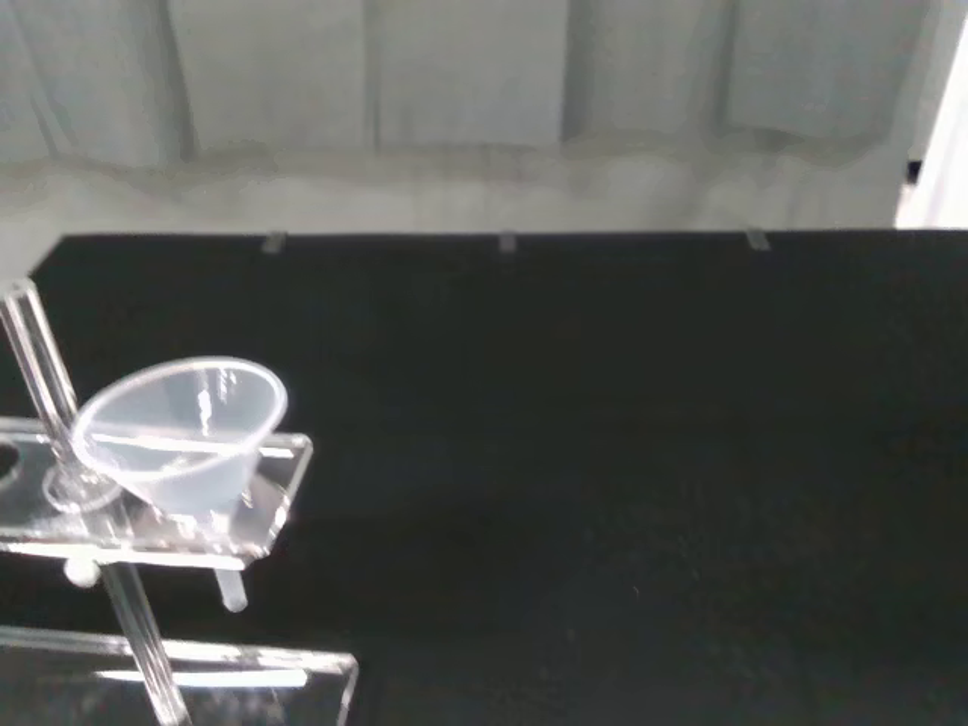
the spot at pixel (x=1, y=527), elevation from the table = 7.3 inches
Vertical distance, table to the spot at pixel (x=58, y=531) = 7.3 inches
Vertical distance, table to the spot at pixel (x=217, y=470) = 8.5 inches
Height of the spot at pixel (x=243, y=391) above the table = 8.4 inches
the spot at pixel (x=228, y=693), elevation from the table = 0.0 inches
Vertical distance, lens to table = 18.4 inches
